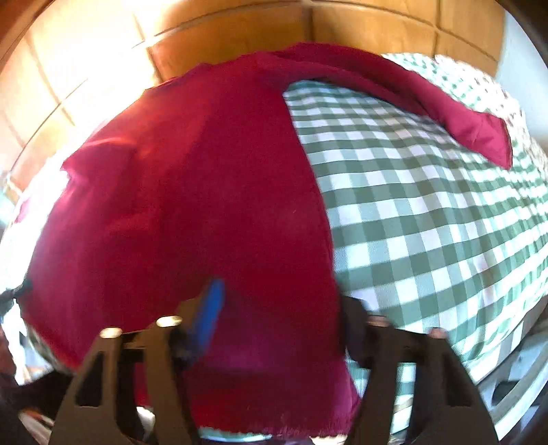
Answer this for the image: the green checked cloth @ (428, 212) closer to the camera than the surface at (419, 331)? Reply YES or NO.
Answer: NO.
